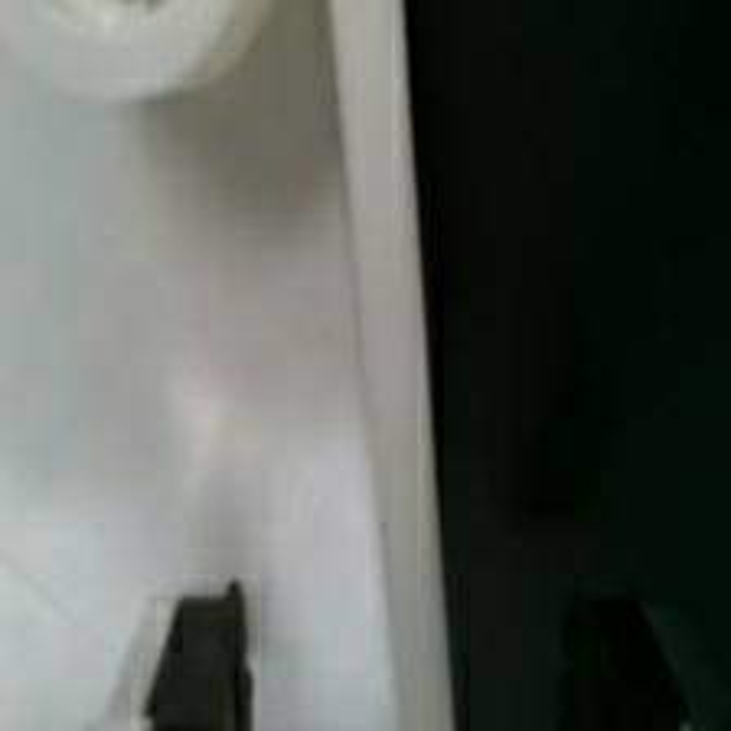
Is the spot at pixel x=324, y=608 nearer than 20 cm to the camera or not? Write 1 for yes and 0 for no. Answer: 1
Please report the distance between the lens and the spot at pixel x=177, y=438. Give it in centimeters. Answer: 8.7
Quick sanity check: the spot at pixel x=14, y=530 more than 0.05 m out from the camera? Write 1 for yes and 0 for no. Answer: 1
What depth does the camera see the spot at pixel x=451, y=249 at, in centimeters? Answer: 8.6
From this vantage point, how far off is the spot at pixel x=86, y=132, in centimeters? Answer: 7.7
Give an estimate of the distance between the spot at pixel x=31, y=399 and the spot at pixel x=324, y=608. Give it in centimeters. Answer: 5.3
